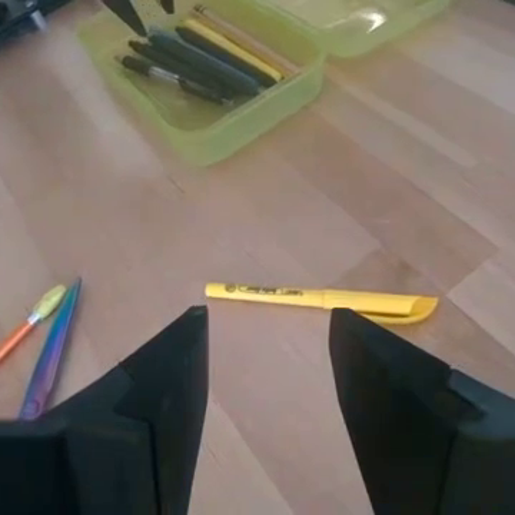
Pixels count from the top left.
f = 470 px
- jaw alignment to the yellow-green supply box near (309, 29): 59 mm to the right and 98 mm up.
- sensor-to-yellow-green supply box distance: 397 mm.
